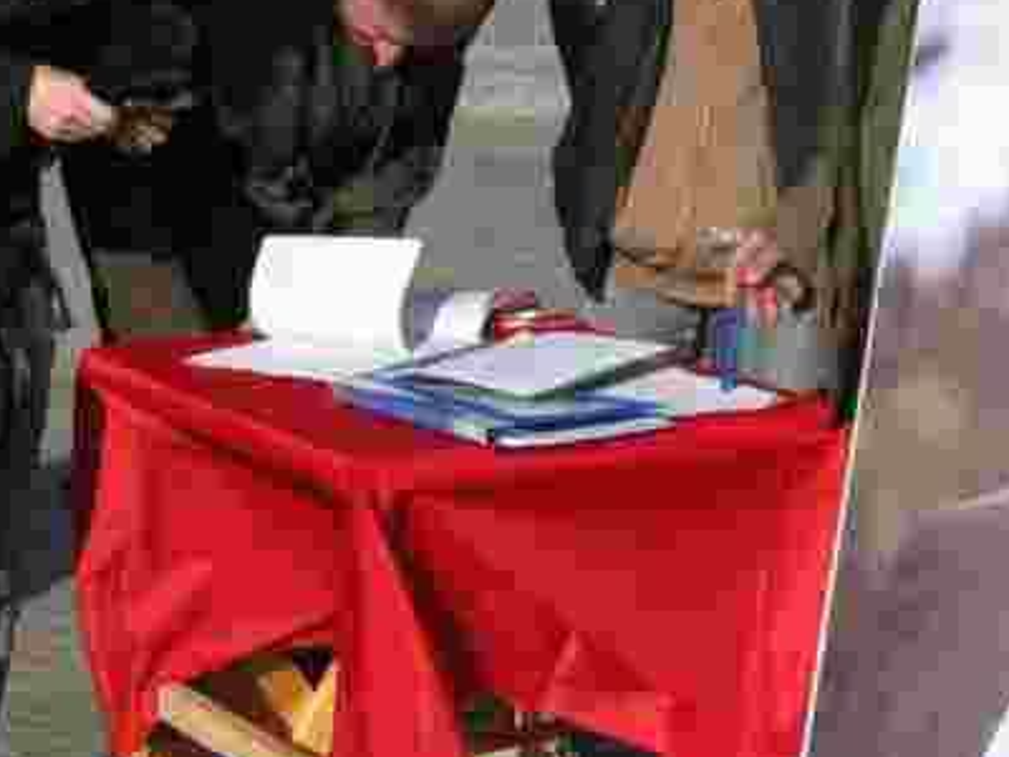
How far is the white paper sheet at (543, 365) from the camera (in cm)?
454.3
